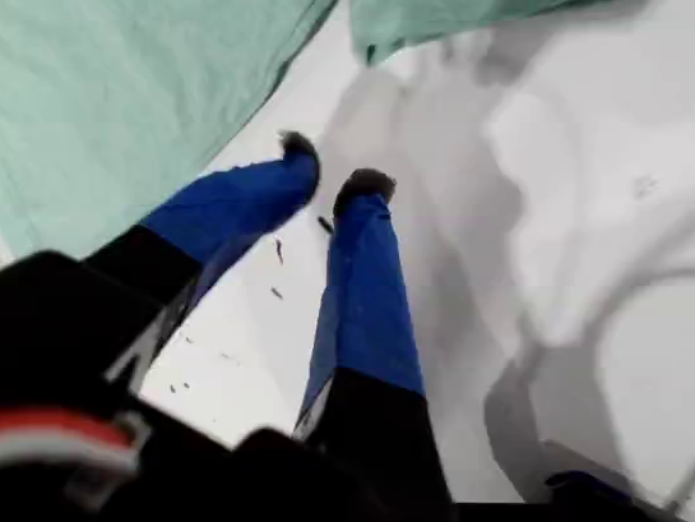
(1) Pick the farther one: the spot at (x=690, y=41) or the spot at (x=603, y=268).
Solution: The spot at (x=603, y=268)
(2) Please estimate how far the spot at (x=690, y=41) lies from the spot at (x=492, y=331). Answer in centimeters.
Solution: 12.0 centimeters
(3) Less than 10 centimeters from the camera: is that where the spot at (x=239, y=343) is? Reply YES or NO.
Solution: NO
(4) Let me check the distance from the spot at (x=239, y=343) to the spot at (x=471, y=161). Answer in centimeters.
Solution: 14.6 centimeters
